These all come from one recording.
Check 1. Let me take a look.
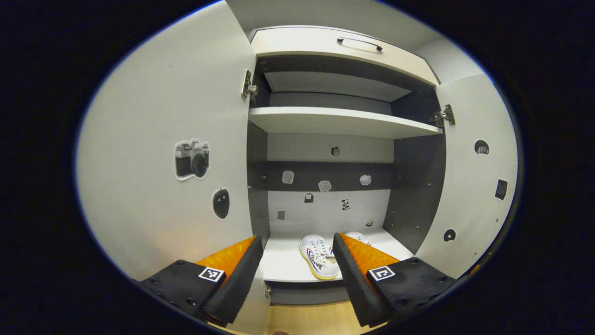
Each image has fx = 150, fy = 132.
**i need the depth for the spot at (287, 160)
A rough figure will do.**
roughly 402 mm

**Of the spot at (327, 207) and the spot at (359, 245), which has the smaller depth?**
the spot at (359, 245)

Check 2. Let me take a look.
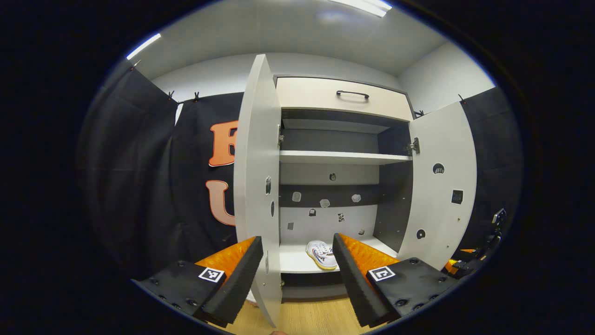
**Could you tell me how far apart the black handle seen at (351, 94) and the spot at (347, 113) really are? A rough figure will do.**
roughly 88 mm

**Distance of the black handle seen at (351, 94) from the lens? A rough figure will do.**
roughly 434 mm

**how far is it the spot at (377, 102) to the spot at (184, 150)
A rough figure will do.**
roughly 1086 mm

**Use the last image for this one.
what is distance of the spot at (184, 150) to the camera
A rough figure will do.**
roughly 757 mm

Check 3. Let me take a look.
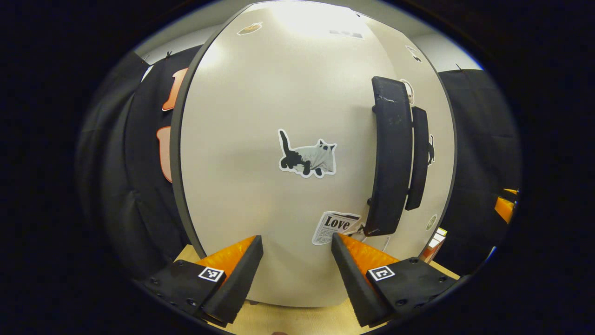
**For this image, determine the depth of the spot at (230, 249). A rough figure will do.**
roughly 106 mm

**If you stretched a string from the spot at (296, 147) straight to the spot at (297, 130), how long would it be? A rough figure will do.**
roughly 19 mm

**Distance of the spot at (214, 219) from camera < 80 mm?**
nope

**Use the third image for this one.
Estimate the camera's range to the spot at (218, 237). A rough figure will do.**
roughly 158 mm

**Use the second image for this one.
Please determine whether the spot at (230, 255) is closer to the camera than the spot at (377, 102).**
yep

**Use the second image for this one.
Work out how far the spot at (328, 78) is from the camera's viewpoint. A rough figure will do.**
roughly 439 mm

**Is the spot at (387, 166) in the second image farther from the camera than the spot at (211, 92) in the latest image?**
yep

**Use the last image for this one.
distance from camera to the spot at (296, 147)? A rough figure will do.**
roughly 135 mm

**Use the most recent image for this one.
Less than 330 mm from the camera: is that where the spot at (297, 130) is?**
yep

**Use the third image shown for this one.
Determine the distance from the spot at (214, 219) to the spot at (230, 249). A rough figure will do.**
roughly 64 mm

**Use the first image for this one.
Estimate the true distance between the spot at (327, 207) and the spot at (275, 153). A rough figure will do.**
roughly 236 mm

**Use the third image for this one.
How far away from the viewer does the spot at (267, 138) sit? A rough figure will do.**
roughly 135 mm

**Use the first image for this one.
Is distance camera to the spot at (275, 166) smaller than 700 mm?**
yep

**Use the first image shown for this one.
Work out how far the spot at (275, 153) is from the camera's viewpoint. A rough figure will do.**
roughly 397 mm

